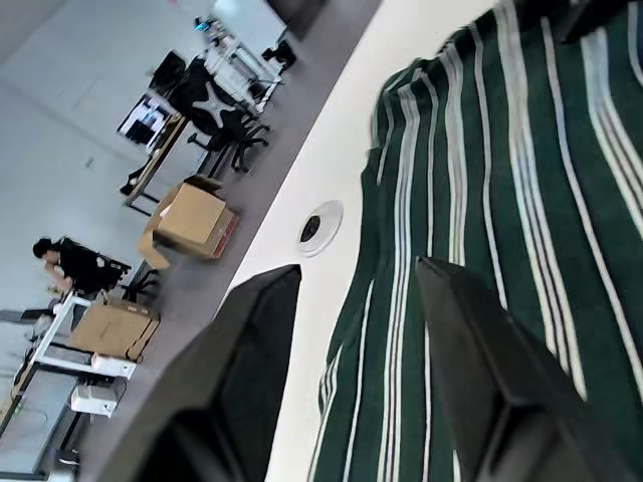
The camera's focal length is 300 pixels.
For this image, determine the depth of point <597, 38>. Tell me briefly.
I'd estimate 7.0 inches.
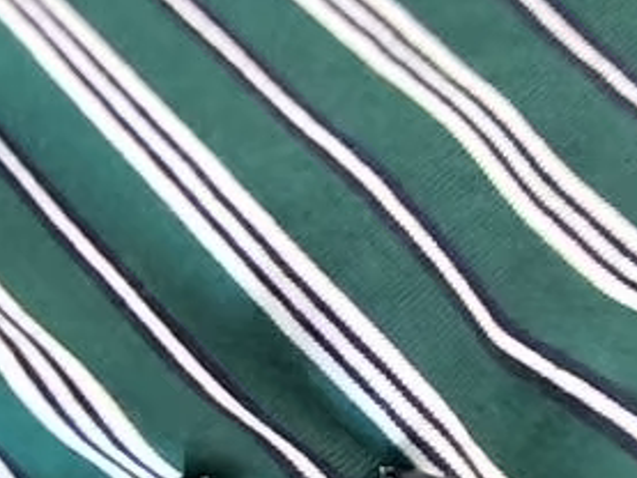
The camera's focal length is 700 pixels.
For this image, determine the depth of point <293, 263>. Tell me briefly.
I'd estimate 4.4 inches.
